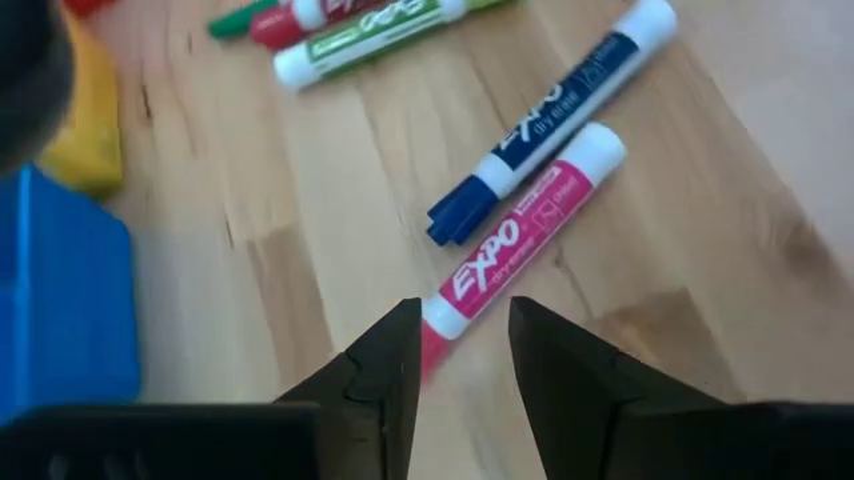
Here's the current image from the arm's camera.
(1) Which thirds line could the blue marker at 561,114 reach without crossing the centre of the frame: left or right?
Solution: Right.
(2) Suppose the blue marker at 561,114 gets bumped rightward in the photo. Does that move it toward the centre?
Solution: No.
